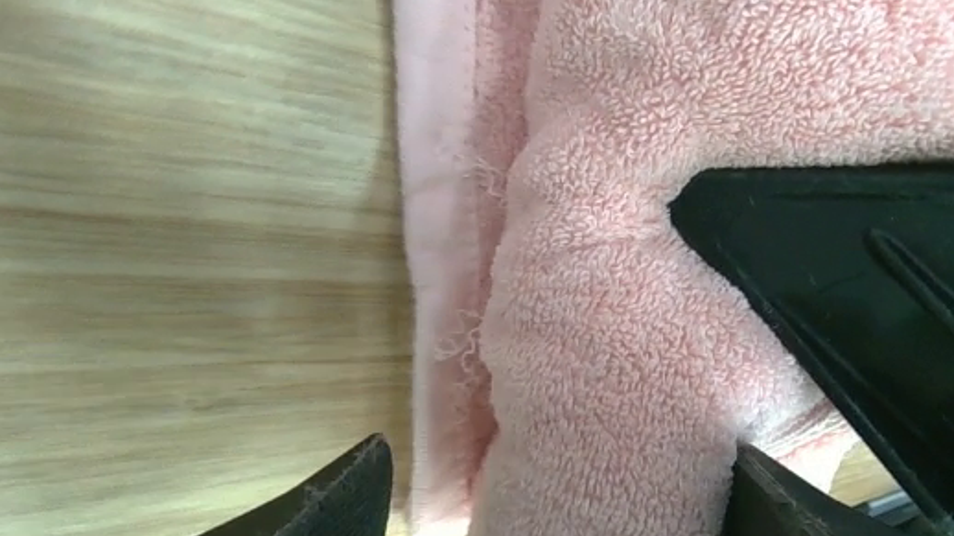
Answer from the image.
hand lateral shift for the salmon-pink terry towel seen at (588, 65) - Right 0.2 in.
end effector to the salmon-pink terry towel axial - 1.5 in.
